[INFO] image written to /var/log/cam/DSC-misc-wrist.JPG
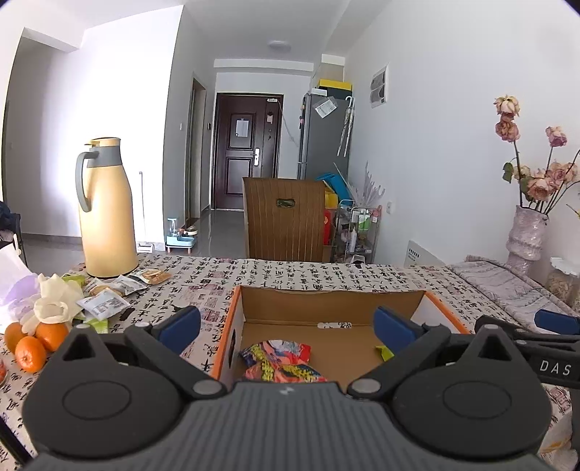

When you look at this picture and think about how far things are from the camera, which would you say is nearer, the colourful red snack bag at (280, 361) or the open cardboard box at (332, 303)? Pretty sure it's the colourful red snack bag.
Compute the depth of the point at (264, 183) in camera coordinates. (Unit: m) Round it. About 1.2 meters.
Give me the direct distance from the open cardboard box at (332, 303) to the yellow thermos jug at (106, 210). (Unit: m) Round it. I'd say 0.5 meters.
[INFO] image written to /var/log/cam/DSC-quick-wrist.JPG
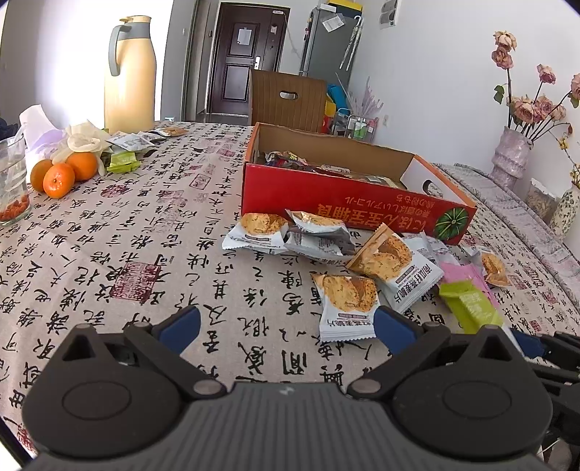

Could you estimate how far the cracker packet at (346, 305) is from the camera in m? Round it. Its depth is about 0.2 meters.
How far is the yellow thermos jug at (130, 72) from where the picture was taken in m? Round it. Close to 0.5 meters.
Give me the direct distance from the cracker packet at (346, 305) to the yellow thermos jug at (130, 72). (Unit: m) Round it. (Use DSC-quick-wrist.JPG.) ~0.6 meters
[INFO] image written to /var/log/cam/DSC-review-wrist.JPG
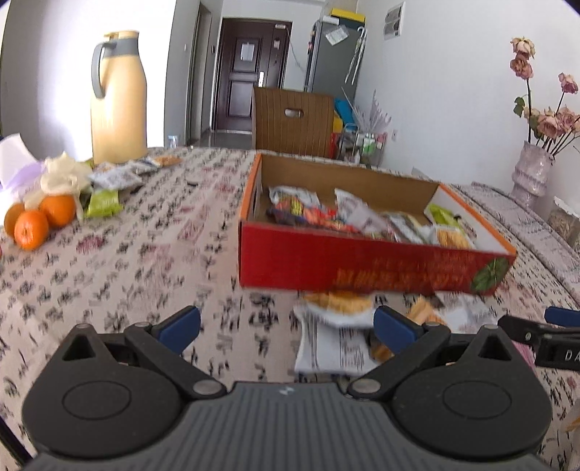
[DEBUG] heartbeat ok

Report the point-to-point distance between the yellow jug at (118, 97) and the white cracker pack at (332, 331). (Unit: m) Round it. About 0.6 meters, straight-line.
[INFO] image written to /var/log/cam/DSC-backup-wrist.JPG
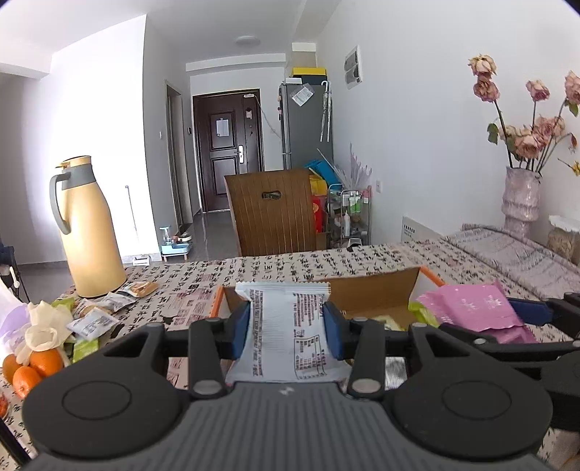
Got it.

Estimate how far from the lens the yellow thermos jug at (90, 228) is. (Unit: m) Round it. Roughly 0.5 meters.
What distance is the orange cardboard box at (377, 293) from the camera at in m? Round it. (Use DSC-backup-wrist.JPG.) Its depth is about 0.4 meters.
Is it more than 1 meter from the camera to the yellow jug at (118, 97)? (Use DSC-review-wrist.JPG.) no
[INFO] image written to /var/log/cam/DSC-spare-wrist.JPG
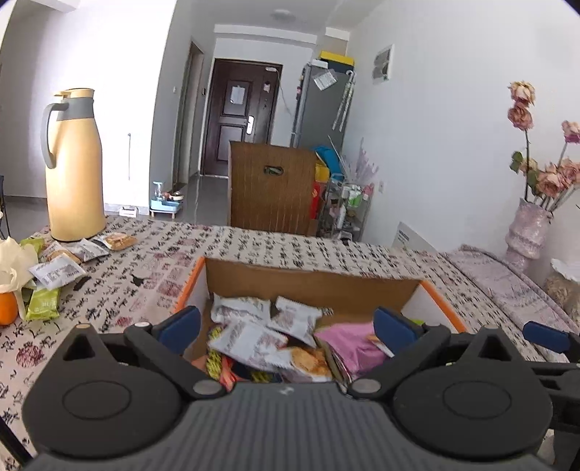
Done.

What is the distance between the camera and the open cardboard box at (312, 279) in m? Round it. 0.4 meters.
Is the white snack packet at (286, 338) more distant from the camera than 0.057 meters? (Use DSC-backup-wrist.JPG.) yes
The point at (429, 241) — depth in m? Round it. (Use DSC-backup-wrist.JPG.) 0.7 meters from the camera.
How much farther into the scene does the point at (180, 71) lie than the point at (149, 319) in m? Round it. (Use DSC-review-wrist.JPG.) My estimate is 2.2 meters.
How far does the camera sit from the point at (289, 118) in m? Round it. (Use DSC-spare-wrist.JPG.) I'd estimate 4.3 meters.
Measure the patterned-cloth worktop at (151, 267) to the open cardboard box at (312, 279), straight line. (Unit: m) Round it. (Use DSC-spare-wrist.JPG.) Somewhere around 0.3 meters.
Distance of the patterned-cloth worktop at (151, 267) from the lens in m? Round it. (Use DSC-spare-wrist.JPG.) I'd estimate 0.4 meters.
